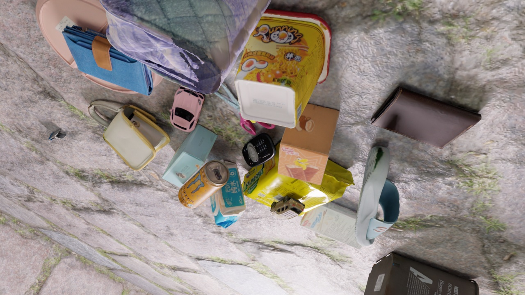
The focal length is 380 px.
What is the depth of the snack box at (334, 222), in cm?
87.8
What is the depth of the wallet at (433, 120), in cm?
55.8
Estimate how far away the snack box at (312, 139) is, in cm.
62.7
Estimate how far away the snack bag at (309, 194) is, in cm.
79.0
